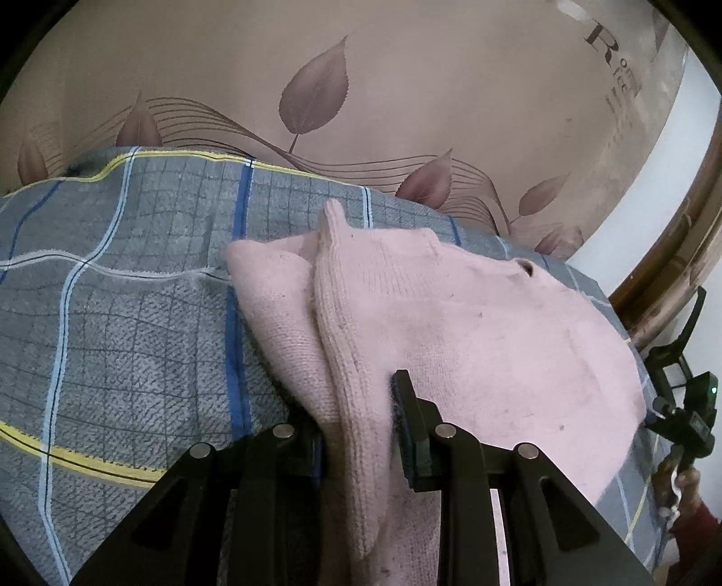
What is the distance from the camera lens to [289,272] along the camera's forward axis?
0.136m

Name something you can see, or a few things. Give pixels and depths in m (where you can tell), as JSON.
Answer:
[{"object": "pink knit garment", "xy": [474, 325], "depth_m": 0.170}, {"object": "plaid blanket", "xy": [113, 325]}]

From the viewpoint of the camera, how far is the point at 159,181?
14.7cm

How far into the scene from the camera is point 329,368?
10.6cm

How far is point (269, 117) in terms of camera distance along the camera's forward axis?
18.3 centimetres

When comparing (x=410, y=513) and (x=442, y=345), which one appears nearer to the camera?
(x=410, y=513)

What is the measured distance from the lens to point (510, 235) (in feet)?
1.127

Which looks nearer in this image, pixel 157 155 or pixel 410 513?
pixel 410 513

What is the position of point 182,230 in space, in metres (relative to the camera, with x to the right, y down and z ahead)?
(-0.116, -0.047, 0.147)

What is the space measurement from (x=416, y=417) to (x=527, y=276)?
27.2 cm

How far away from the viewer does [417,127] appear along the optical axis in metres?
0.214

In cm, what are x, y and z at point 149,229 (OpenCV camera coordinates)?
(-13.9, -4.9, 13.7)

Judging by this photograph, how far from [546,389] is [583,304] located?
0.245m

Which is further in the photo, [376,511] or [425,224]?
[425,224]

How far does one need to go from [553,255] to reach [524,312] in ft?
1.015

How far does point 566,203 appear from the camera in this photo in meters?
0.301

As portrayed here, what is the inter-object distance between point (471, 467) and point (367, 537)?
1.83 inches

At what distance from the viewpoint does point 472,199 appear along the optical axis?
0.285 meters
